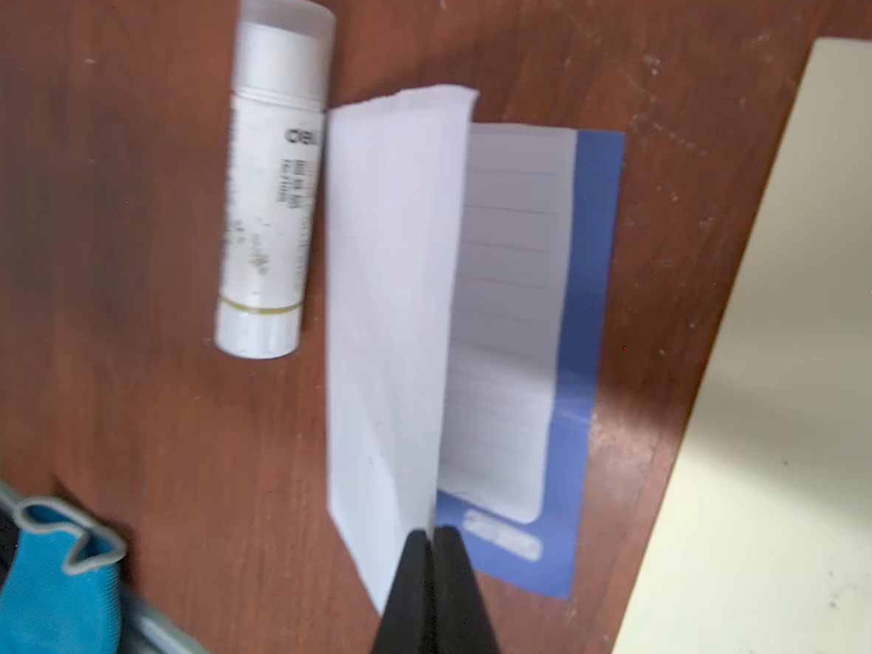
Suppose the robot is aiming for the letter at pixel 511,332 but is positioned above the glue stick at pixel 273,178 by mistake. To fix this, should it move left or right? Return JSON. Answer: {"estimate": "right"}
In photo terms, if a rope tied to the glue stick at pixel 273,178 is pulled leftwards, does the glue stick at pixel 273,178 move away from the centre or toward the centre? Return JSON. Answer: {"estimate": "away from the centre"}
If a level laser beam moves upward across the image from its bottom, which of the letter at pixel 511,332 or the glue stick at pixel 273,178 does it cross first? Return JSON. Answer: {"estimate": "the letter"}
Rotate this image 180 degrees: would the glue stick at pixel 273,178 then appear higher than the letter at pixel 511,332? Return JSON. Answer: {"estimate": "no"}
